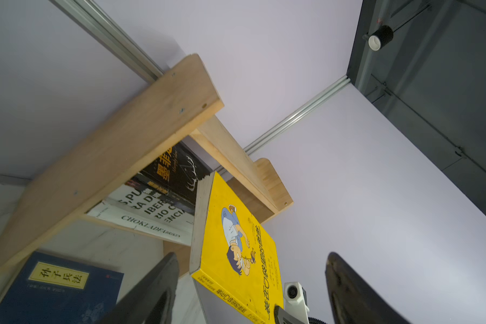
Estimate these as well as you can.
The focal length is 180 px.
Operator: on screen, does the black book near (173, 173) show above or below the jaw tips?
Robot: above
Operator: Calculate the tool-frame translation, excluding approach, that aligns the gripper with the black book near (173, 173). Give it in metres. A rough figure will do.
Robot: 0.15 m to the left and 0.09 m down
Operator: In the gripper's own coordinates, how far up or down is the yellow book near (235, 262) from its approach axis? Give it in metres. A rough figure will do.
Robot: 0.11 m down
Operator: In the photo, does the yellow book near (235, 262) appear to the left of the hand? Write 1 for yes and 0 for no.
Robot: 1
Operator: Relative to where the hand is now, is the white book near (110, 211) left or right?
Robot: left
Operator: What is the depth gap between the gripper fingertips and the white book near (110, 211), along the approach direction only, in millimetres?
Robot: approx. 168 mm
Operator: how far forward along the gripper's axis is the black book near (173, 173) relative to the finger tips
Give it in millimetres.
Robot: approx. 243 mm
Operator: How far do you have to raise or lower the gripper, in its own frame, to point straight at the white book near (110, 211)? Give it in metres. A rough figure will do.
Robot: 0.11 m down
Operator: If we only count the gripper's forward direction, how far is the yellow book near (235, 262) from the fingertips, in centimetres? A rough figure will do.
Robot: approx. 8 cm
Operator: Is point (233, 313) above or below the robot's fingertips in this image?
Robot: below
